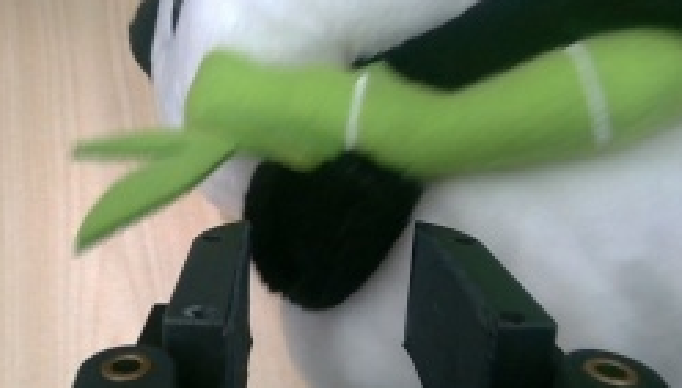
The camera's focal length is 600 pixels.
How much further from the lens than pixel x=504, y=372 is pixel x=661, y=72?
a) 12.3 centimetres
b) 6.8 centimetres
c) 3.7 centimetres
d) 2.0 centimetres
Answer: c
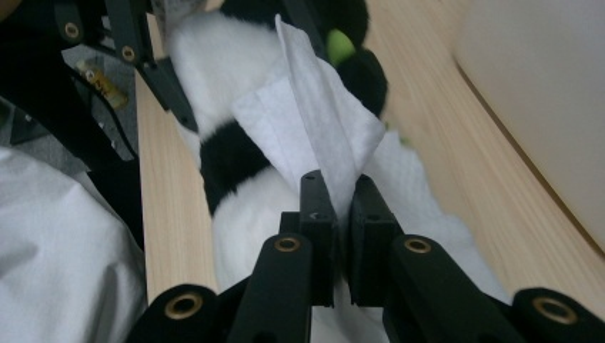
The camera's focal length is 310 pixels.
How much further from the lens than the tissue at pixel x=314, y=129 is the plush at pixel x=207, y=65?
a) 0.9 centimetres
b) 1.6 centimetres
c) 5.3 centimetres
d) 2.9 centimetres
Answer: c
